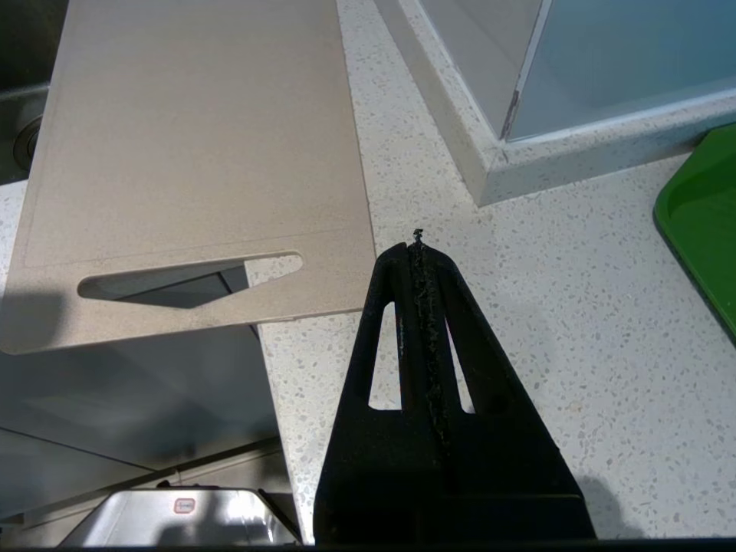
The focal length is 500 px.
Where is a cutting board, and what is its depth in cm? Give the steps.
Position in the image: (196, 146)
Endpoints: (28, 179), (357, 138)
Size in the image = √((357 - 28)² + (179 - 138)²) = 332 px
Physical size ≈ 25.6 cm
Distance = focal length × physical size / size in the image = 500 × 25.6 / 332 = 38.6 cm
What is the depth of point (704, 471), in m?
0.276
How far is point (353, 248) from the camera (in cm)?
34.3
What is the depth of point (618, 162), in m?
0.360
